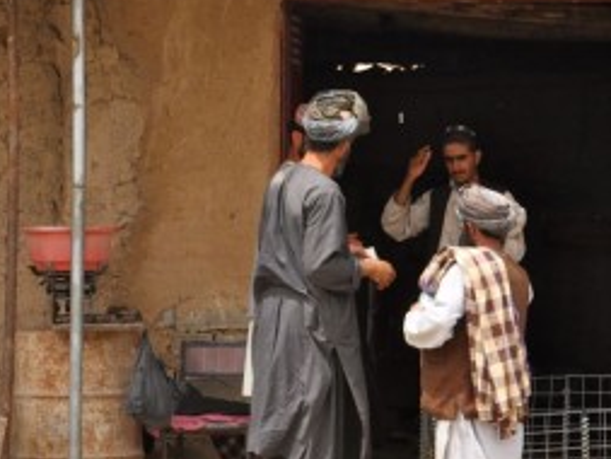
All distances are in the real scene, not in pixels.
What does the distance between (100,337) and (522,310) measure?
2319 mm

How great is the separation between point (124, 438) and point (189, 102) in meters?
1.70

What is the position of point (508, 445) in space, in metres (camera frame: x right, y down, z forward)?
(0.82, 0.88, 9.05)

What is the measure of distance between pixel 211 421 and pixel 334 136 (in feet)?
6.75

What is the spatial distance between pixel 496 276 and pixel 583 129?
5.84m

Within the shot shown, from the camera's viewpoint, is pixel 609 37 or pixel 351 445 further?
pixel 609 37

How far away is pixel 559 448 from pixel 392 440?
3303mm

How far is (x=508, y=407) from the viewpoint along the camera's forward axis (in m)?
8.92

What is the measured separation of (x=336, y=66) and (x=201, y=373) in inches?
155

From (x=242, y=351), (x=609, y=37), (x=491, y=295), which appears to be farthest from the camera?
(x=609, y=37)

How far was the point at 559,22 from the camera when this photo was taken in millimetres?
12674

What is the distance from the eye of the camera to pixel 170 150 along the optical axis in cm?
1108

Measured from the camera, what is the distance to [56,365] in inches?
415

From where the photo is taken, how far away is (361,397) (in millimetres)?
9245

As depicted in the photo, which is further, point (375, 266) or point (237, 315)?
point (237, 315)

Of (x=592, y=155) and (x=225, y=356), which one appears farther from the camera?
(x=592, y=155)

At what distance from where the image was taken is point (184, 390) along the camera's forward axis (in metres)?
10.9

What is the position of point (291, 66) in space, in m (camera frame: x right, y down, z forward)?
(-0.07, -0.81, 11.23)

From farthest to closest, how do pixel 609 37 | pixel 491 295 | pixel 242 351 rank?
pixel 609 37 > pixel 242 351 > pixel 491 295

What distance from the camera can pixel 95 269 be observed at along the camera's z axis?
1032cm

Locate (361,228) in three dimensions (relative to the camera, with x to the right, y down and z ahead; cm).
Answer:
(37, -1, 1497)

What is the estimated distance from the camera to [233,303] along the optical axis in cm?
1109

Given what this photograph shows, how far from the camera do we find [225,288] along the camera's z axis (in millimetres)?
11083
